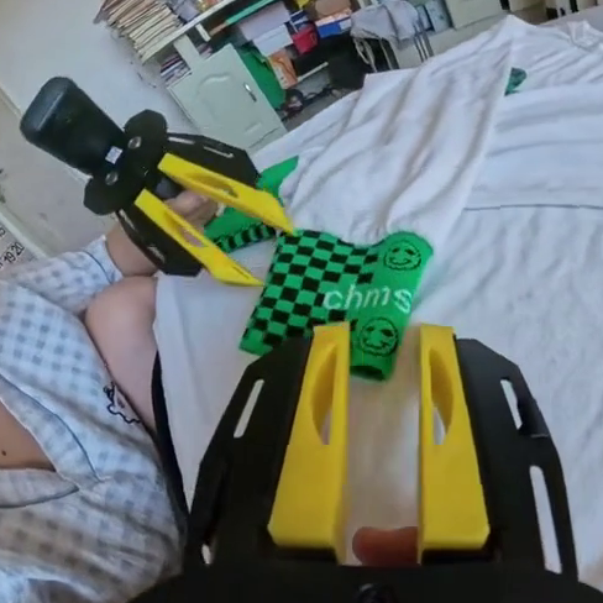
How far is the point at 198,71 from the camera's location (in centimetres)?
172.5

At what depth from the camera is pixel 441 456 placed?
0.215ft

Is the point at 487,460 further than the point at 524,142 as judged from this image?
No

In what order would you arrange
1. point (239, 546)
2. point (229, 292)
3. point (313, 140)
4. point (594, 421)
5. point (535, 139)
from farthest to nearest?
point (313, 140), point (229, 292), point (535, 139), point (594, 421), point (239, 546)

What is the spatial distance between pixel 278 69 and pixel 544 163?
230.3cm

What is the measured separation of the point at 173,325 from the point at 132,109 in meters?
2.609

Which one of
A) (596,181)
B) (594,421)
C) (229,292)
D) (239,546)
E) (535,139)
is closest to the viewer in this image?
(239,546)

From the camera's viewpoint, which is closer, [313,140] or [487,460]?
[487,460]

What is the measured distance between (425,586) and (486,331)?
0.487ft

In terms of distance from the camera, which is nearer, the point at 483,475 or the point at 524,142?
the point at 483,475

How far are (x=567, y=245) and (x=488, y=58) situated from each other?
1.319ft

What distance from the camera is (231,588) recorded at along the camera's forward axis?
4.5 centimetres

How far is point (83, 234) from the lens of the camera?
2231mm

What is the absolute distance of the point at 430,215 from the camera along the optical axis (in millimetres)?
229

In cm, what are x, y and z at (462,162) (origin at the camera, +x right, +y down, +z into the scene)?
(12.3, -11.5, 24.7)

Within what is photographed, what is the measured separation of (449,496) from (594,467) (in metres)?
0.105

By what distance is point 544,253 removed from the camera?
168 millimetres

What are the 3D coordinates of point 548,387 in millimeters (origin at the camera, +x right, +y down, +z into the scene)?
(112, 38, 129)

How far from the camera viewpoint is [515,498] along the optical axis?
0.172 feet

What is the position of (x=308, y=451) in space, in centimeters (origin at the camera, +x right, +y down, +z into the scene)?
(0.1, 3.3, 7.3)

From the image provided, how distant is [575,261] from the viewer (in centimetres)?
15.3

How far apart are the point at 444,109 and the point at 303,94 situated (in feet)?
7.894

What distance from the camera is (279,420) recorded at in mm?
82
